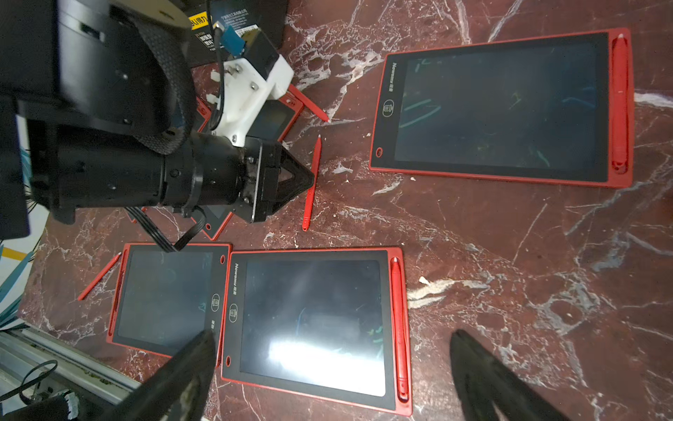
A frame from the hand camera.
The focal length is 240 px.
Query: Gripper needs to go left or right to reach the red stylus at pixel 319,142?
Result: left
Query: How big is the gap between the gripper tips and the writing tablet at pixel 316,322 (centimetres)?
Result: about 18.2 centimetres
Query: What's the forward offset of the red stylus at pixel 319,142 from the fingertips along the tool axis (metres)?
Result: about 0.249 metres
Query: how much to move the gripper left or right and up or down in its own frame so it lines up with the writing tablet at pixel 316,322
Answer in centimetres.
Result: left 1.7 centimetres, then down 13.6 centimetres
